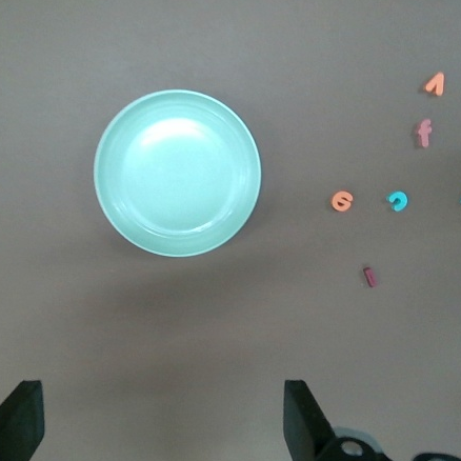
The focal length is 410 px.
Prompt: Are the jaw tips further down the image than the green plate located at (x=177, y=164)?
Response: Yes.

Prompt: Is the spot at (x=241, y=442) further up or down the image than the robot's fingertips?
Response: In the image, the spot at (x=241, y=442) appears further down.

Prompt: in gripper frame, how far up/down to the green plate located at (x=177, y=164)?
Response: It's 12 cm up.

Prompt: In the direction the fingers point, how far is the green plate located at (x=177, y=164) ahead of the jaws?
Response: Looks like 35 cm.

